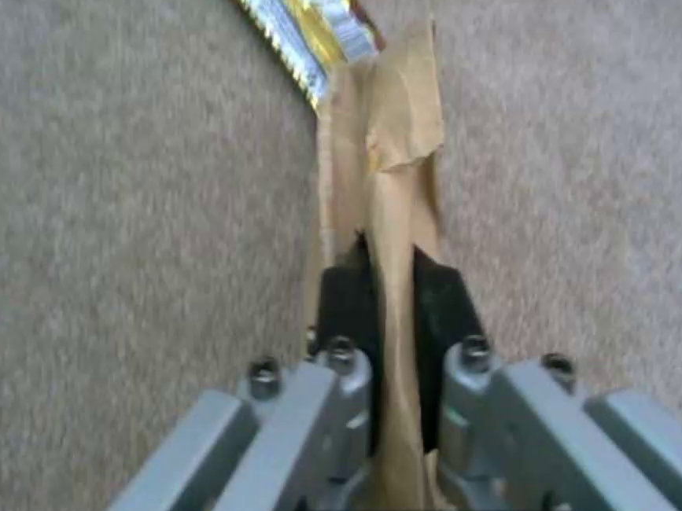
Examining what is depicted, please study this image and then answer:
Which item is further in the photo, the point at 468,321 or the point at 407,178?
the point at 407,178

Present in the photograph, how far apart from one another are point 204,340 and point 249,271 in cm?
2.6

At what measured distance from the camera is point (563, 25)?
293 mm

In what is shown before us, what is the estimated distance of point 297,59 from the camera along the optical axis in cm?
19.8

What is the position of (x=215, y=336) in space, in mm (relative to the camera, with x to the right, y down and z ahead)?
(-46, 22, 141)

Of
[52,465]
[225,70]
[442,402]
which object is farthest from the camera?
[225,70]

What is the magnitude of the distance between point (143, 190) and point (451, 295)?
12.5 cm

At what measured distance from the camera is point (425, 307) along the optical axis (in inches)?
3.89

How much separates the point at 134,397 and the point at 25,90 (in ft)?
0.36

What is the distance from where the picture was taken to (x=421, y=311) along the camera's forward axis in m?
0.10

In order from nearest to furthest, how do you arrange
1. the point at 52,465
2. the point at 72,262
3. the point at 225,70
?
the point at 52,465 → the point at 72,262 → the point at 225,70

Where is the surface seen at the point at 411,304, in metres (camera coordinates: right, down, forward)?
(0.019, 0.010, 0.105)

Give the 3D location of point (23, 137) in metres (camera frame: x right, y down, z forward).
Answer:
(-0.123, -0.034, 0.151)

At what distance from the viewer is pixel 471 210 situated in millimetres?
199

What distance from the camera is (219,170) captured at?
166 millimetres

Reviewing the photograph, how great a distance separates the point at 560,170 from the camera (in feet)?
0.75

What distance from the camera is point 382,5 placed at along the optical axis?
0.791 feet

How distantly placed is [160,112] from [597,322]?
226mm

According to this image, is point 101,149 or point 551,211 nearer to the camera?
point 101,149

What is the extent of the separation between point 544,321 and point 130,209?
19.0 cm

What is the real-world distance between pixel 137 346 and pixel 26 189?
6.3 centimetres

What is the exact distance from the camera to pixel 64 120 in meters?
0.16
